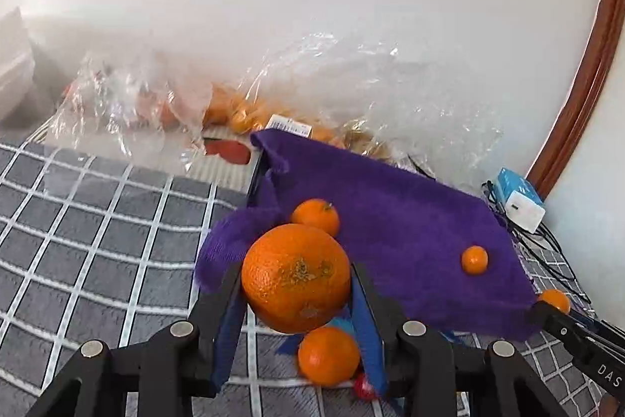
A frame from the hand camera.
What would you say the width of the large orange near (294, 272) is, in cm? 3.9 cm.
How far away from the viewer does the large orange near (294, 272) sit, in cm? 10.0 cm.
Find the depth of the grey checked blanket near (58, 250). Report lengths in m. 0.175 m.
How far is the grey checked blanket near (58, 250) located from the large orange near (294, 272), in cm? 19.2 cm.
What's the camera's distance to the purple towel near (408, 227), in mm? 341 mm.
